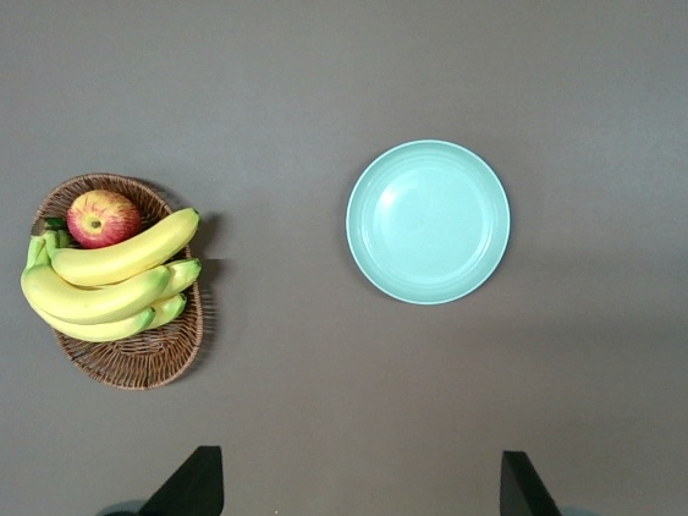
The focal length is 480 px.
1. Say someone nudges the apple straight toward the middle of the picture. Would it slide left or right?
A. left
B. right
B
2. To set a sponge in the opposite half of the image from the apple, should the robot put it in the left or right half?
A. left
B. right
B
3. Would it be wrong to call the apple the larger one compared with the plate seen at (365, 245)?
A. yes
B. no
A
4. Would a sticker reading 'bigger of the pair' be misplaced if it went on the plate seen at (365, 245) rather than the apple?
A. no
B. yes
A
